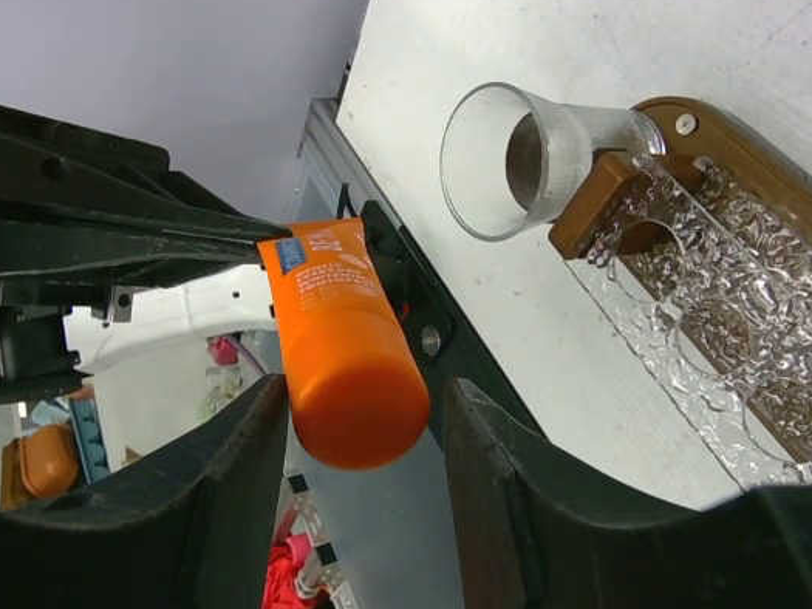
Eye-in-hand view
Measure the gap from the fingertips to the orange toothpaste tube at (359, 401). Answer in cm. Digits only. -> 2.7
